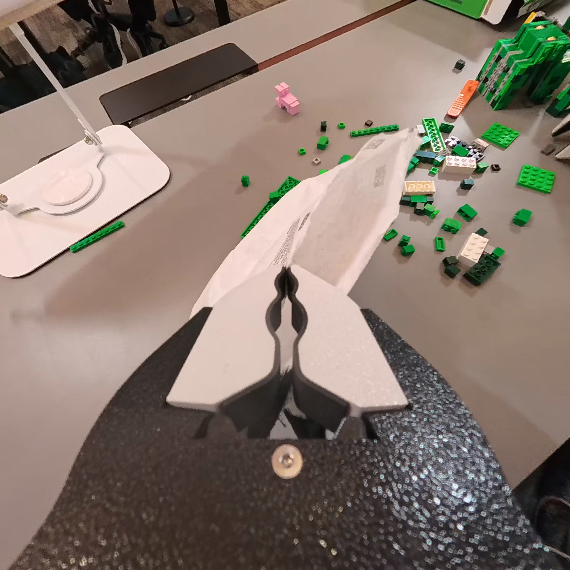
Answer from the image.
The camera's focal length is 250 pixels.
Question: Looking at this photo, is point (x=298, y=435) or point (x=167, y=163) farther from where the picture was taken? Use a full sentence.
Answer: Out of point (x=298, y=435) and point (x=167, y=163), the one further from the camera is point (x=167, y=163).

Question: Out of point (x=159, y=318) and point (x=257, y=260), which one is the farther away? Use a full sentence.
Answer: In terms of distance to the camera, between point (x=159, y=318) and point (x=257, y=260) the larger belongs to point (x=159, y=318).

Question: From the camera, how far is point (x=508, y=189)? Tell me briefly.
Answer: The photo places point (x=508, y=189) at a depth of 29.0 cm.

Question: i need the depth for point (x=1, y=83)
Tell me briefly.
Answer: The distance from the camera to point (x=1, y=83) is 134.6 cm.

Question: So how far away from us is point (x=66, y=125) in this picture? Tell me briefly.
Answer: The distance from the camera to point (x=66, y=125) is 39.3 cm.

